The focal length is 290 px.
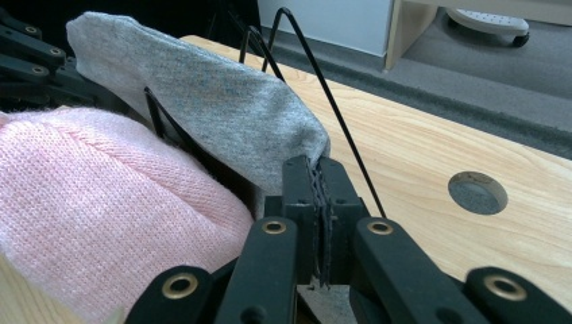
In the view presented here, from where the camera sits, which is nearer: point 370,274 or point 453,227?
point 370,274

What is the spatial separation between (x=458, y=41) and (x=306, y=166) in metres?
1.74

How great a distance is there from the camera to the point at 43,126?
0.321 ft

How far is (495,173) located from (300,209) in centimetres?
29.0

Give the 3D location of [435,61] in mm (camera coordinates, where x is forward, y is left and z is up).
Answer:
(1396, -716, 481)

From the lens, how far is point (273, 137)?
4.77 inches

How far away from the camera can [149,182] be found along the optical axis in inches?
4.09

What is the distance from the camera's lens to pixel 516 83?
122.4 cm

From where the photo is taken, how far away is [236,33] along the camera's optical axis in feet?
4.79

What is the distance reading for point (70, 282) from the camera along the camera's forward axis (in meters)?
0.10

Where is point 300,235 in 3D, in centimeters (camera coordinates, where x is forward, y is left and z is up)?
(8.0, -0.4, -2.0)

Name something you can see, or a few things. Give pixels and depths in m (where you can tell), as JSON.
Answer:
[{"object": "grey cloth", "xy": [203, 101], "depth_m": 0.122}, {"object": "pink knitted cloth", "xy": [101, 203], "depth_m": 0.099}, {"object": "rack", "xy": [324, 87]}]

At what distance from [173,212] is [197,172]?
0.060 feet

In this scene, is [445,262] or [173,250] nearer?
[173,250]

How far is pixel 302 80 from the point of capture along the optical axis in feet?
1.40

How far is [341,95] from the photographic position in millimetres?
392

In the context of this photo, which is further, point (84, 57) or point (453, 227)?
point (453, 227)

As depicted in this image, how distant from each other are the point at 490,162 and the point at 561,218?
0.235 feet
